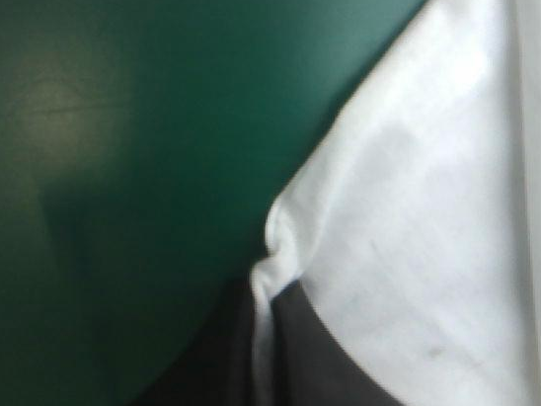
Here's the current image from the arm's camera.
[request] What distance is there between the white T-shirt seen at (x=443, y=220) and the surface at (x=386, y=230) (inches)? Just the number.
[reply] 0.5
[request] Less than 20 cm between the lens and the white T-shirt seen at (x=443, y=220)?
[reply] yes
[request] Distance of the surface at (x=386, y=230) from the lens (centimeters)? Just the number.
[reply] 11.0
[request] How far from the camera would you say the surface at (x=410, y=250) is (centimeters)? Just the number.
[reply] 11.3
